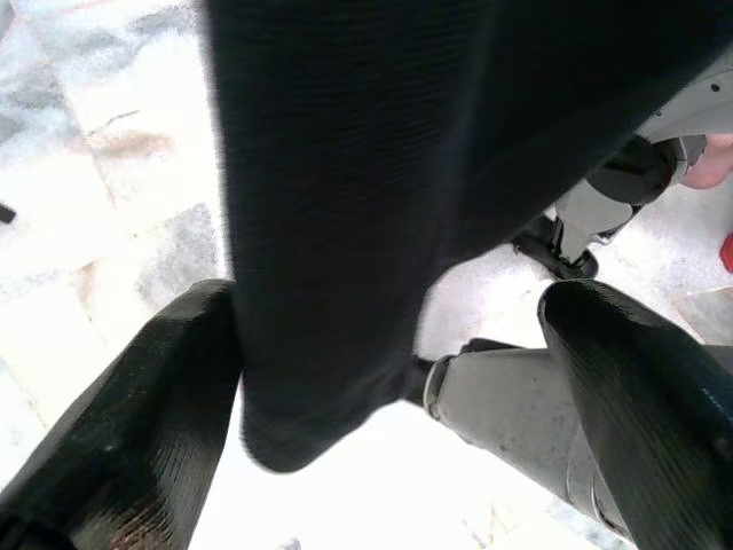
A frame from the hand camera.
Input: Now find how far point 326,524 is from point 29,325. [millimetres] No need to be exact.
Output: 540 mm.
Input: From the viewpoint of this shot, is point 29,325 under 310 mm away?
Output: Nope.
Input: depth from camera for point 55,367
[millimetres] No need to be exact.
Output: 700 mm.
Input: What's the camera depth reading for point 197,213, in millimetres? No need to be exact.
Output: 738 mm.
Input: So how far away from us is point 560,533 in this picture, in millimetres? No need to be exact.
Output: 670 mm.
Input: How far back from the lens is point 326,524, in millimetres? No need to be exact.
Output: 667 mm.
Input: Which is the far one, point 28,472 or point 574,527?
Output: Point 574,527.
